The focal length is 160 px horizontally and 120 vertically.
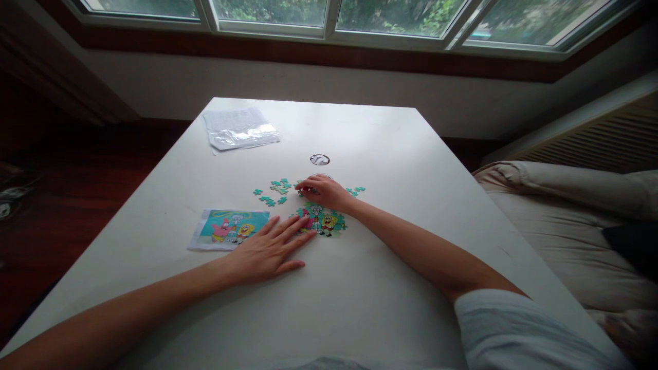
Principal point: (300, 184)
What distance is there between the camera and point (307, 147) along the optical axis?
1.708ft

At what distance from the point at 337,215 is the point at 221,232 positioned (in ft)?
0.845

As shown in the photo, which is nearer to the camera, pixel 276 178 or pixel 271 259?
pixel 271 259

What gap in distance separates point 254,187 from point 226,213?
10.5 cm

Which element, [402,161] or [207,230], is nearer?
[207,230]

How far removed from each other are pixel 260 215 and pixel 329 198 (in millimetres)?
164

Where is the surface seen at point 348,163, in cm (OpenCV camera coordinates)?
(14.5, -8.4, 48.6)

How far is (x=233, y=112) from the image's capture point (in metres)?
0.635

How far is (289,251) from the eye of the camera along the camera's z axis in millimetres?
301

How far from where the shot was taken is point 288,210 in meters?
0.376

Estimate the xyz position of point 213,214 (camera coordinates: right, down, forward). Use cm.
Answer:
(-19.8, 9.1, 36.5)

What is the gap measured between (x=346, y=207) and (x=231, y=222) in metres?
0.254

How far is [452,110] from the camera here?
4.660 feet

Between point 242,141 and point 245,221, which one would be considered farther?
point 242,141

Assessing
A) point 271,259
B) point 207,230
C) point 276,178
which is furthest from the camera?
point 276,178

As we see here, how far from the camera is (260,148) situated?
1.666ft

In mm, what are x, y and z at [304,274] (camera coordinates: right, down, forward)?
(7, 218, 289)

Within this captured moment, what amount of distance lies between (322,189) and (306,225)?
110 millimetres

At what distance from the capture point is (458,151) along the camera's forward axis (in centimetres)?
150.6

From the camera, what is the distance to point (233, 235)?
13.28 inches

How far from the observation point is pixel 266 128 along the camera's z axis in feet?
1.873

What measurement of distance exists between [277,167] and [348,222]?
0.270 meters

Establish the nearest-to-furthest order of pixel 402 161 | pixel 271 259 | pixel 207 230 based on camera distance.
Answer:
pixel 271 259 < pixel 207 230 < pixel 402 161
